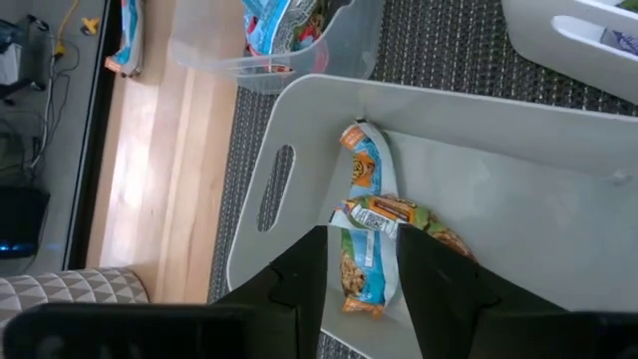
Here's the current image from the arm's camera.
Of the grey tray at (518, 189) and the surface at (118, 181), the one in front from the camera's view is the grey tray at (518, 189).
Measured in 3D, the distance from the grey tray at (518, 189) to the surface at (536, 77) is 7.3 centimetres.
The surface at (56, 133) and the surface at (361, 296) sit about 320.5 centimetres from each other.
